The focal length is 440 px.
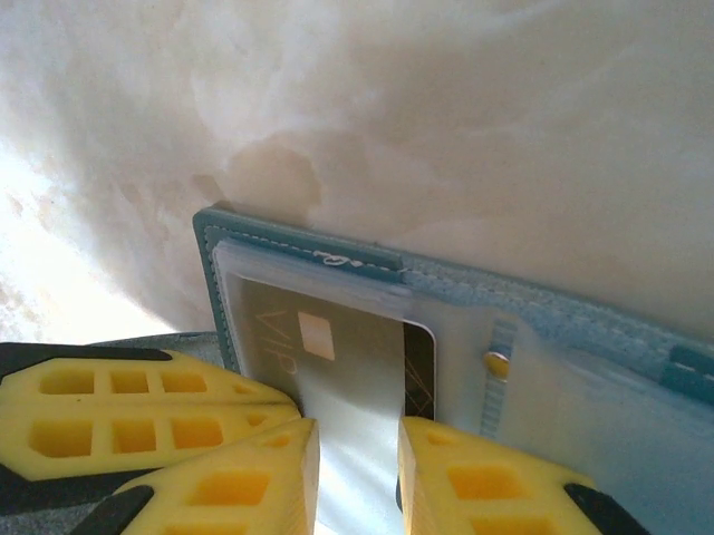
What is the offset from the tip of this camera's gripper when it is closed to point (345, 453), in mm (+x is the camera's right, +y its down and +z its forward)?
(-4, 11, 19)

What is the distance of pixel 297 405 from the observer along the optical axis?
0.372ft

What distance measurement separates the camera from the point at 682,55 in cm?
4.8

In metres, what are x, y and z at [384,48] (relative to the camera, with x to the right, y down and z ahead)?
(0.004, -0.034, 0.066)

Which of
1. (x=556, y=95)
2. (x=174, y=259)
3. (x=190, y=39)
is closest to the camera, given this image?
(x=556, y=95)

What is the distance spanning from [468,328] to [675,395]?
0.101 feet

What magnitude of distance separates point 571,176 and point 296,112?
0.160 feet

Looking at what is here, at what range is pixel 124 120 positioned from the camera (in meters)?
0.113

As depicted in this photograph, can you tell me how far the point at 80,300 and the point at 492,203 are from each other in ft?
0.624

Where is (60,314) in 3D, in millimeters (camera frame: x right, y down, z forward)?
(-149, 21, 218)

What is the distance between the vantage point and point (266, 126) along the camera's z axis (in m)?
0.086

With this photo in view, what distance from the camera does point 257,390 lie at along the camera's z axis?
0.111 meters

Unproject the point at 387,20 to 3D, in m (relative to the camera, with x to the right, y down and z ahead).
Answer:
(0.004, -0.037, 0.064)

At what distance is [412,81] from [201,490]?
2.77 inches

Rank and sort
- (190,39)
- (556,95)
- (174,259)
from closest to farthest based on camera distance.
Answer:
(556,95), (190,39), (174,259)

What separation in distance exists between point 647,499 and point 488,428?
0.088ft

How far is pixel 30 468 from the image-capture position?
0.229 feet

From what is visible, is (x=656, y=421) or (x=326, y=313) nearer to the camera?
(x=656, y=421)

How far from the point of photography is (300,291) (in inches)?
3.68

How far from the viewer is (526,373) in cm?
7.4

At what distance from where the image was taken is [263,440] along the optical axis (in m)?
0.078

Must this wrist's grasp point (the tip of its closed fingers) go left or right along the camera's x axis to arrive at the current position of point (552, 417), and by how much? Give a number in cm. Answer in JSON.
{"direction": "right", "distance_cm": 3.3}

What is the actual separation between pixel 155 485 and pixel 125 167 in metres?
0.092

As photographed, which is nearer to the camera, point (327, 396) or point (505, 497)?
point (505, 497)

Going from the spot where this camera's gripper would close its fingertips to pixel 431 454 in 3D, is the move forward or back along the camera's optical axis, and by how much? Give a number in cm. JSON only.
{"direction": "back", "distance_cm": 2.1}

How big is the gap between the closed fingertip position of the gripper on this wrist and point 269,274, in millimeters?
40
